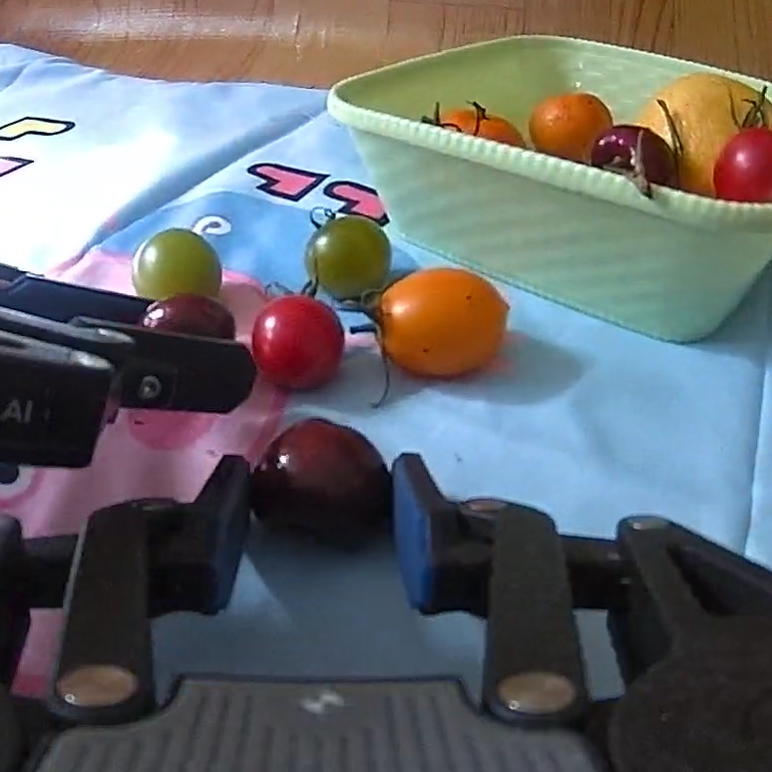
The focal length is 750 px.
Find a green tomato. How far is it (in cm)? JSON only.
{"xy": [176, 262], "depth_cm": 22.6}
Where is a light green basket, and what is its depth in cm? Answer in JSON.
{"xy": [669, 262], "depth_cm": 18.8}
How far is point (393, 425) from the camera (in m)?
0.189
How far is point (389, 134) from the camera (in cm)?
23.2
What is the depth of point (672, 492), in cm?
15.9
